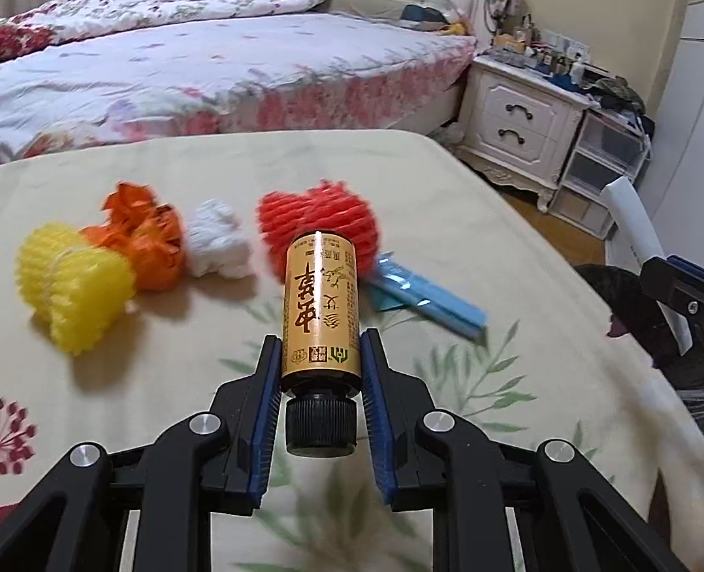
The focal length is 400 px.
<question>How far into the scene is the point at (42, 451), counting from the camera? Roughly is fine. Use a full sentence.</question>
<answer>Seen from the camera, the point at (42, 451) lies at a depth of 13cm.</answer>
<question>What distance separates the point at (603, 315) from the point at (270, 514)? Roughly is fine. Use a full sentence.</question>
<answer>Between the point at (603, 315) and the point at (270, 514), the distance is 25cm.</answer>
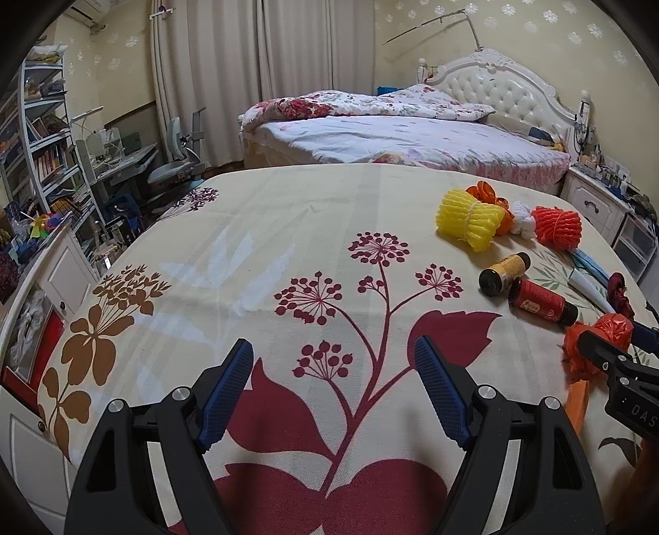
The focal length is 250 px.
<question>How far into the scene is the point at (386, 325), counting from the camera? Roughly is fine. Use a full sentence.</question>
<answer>Seen from the camera, the point at (386, 325) lies at a depth of 17cm.</answer>
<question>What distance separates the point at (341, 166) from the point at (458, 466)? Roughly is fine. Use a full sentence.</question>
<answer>Between the point at (341, 166) and the point at (458, 466), the distance is 44cm.</answer>
